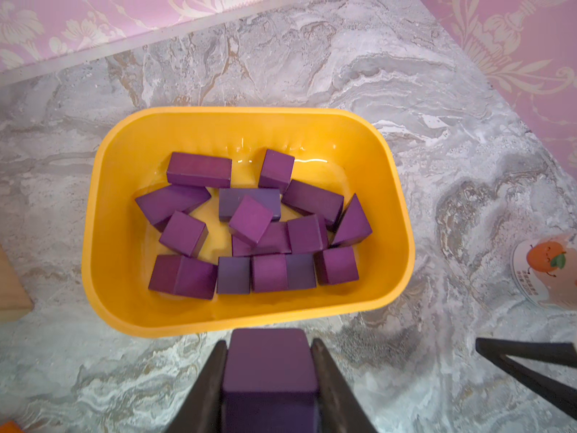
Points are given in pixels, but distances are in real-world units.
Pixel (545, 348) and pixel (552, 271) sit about 119 millimetres from each other.
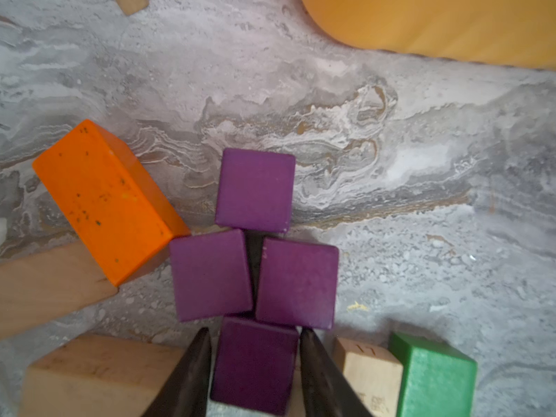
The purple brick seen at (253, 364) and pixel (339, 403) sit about 36 millimetres from each other.
